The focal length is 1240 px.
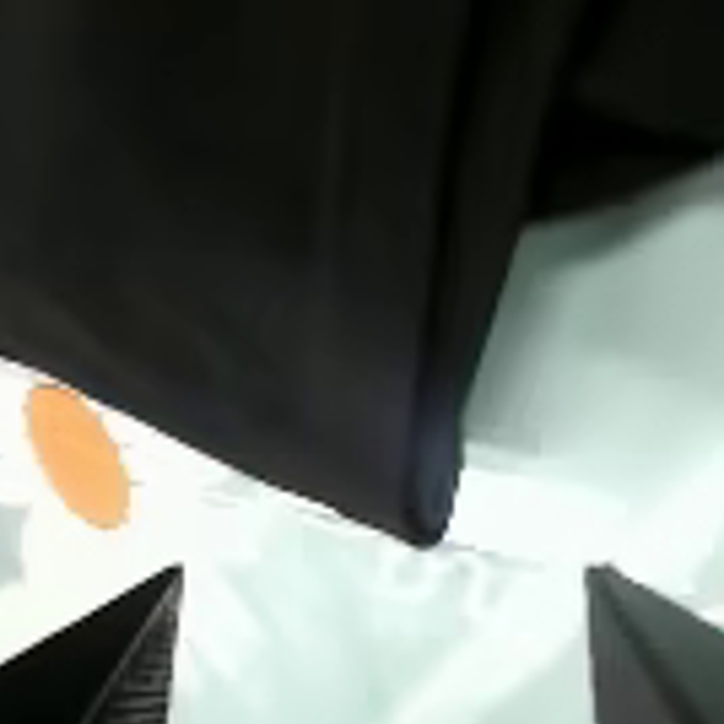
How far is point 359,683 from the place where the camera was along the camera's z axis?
0.274 m

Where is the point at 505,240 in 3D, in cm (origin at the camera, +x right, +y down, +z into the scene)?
(2.2, -1.9, 19.0)

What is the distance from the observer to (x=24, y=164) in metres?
0.262

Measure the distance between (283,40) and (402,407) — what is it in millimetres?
66

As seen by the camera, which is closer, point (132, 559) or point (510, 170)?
point (510, 170)

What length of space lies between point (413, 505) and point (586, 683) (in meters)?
0.045

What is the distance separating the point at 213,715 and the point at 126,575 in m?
0.044

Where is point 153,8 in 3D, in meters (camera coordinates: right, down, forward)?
(-0.036, -0.062, 0.216)

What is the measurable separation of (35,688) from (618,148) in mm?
104

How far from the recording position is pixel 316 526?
26.1cm

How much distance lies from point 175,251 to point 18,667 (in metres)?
0.108

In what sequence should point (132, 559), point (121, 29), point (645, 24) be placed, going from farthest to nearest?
point (132, 559), point (121, 29), point (645, 24)

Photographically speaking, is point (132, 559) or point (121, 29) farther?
point (132, 559)

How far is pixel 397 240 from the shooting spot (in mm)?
201

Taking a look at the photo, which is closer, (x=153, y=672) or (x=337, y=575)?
(x=153, y=672)

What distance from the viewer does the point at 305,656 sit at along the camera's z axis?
285mm

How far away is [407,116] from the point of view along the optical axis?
18.8 centimetres

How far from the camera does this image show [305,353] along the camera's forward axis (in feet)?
0.753

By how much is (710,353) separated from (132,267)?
4.85 inches

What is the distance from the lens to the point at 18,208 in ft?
0.888

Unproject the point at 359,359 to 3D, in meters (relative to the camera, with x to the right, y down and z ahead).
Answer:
(0.000, 0.000, 0.220)

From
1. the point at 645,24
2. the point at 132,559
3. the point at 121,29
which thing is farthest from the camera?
the point at 132,559

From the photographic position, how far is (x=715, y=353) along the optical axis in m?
0.177
